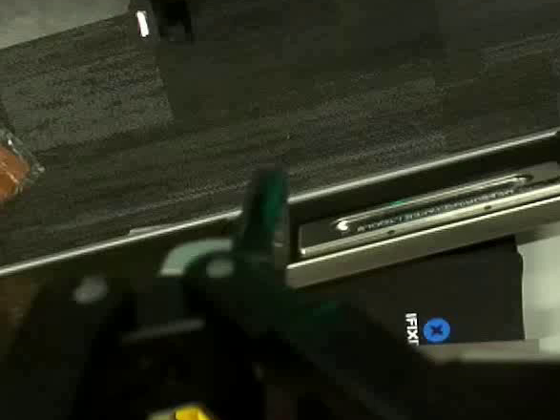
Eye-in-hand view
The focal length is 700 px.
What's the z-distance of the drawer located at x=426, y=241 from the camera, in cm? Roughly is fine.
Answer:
52 cm.
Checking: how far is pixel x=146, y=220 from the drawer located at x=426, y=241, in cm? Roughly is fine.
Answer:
110 cm.
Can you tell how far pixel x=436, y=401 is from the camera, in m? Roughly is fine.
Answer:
0.08 m.
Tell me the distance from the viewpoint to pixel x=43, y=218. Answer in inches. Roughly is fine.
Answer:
62 in.
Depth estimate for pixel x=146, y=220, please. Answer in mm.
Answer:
1549 mm.
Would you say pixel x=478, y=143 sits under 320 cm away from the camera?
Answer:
Yes.
